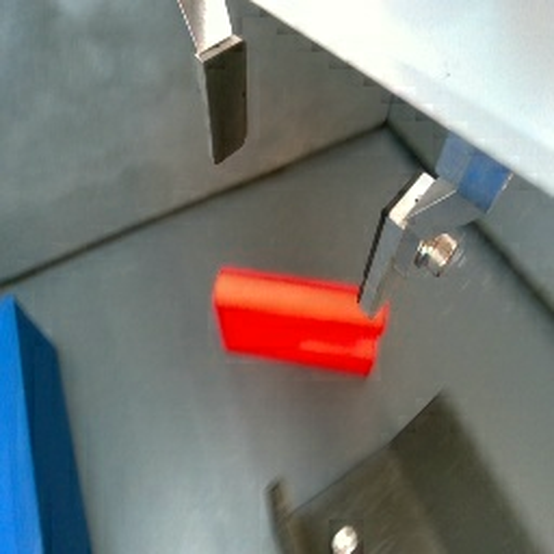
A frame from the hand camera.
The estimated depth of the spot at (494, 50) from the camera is 2.4 inches.
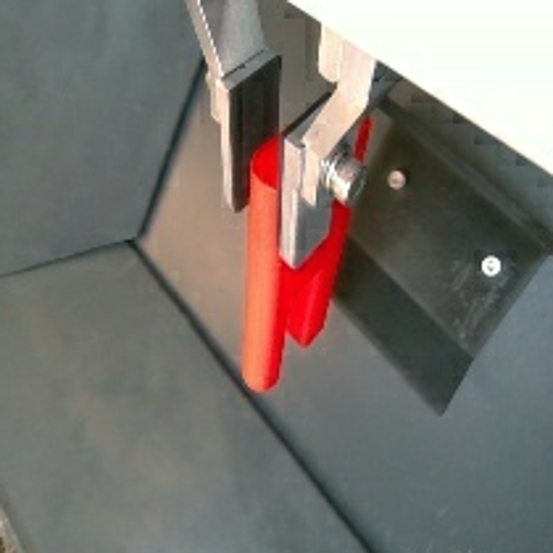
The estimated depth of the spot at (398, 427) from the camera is 12.8 inches.
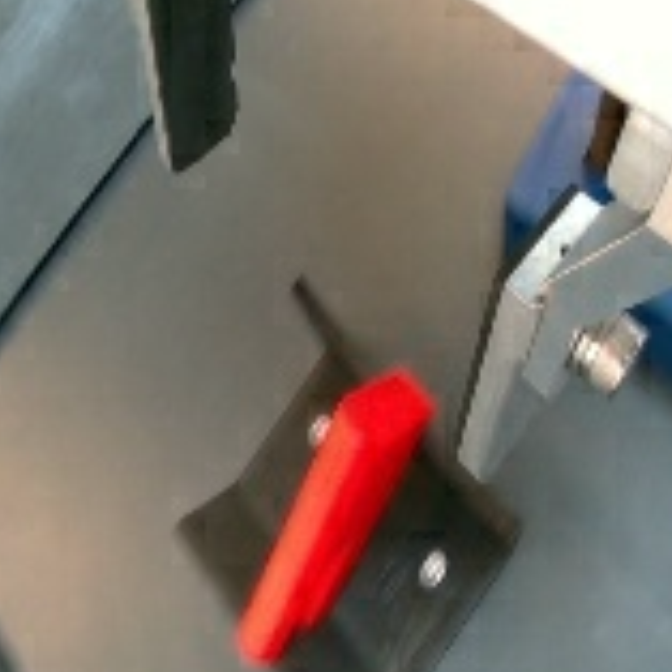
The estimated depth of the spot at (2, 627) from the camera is 14.2 inches.
